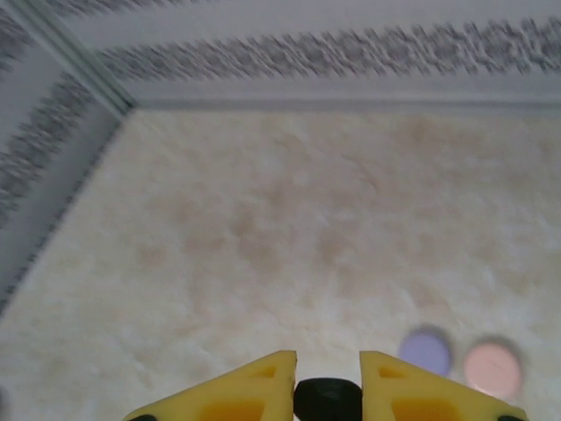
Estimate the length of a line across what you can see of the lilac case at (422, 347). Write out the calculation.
Real size ≈ 4.6 cm
Endpoints: (404, 340), (451, 359)
Apparent size = √((451 − 404)² + (359 − 340)²) = 51 px
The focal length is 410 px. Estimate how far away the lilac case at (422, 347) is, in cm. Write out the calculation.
Depth = focal length × real size / apparent size = 410 × 4.6 / 51 = 37.0 cm
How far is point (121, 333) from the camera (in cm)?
52.2
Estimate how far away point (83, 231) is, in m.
0.64
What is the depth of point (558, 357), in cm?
36.0
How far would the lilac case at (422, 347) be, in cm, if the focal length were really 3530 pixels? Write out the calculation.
Depth = focal length × real size / apparent size = 3530 × 4.6 / 51 = 318.4 cm
